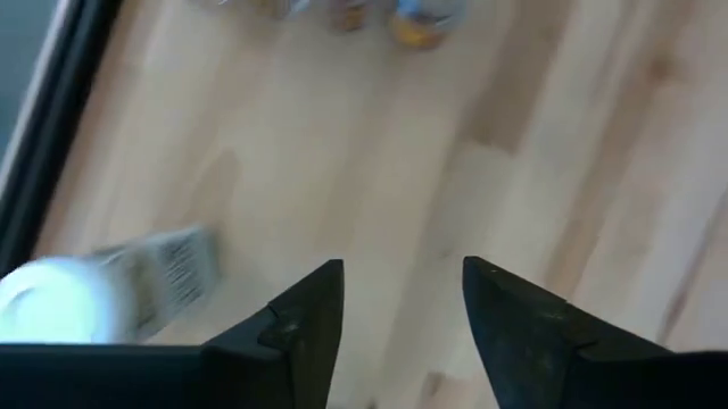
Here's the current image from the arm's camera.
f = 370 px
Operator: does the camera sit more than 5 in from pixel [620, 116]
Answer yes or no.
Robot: yes
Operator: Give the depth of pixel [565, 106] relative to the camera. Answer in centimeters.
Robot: Close to 28.4 cm.
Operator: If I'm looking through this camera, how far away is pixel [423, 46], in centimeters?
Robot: Pixel [423, 46] sits about 22.6 cm away.
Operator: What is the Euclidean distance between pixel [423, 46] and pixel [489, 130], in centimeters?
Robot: Best guess: 9.1 cm.
